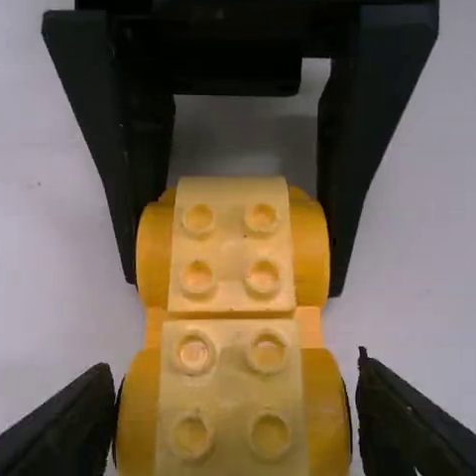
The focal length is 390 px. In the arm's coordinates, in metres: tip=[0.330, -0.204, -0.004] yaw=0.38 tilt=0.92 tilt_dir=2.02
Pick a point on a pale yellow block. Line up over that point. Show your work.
Pale yellow block: pixel (231, 412)
Spot straight below the gripper: (236, 382)
Error right in the picture ≈ -0.001 m
Error up in the picture ≈ -0.007 m
Picture right, in the arm's axes = (cos(yaw), sin(yaw)) = (cos(0.38), sin(0.38)) = (0.929, 0.371)
Picture up, in the arm's axes = (-sin(yaw), cos(yaw)) = (-0.371, 0.929)
Move = error right · picture right + error up · picture up = -0.001 · (0.929, 0.371) + (-0.007) · (-0.371, 0.929) = (0.002, -0.007) m
New position = tip + move = (0.330, -0.204) + (0.002, -0.007) = (0.332, -0.211) m
Length of the move = √(0.002² + (-0.007)²) = 0.007 m
Already lined up (within 0.02 m)? 0.007 < 0.02, so yes
